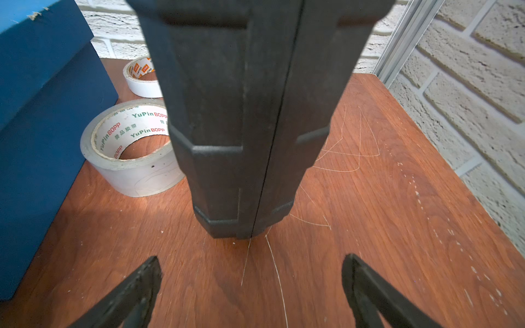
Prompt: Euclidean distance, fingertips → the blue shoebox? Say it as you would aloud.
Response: twenty-three centimetres

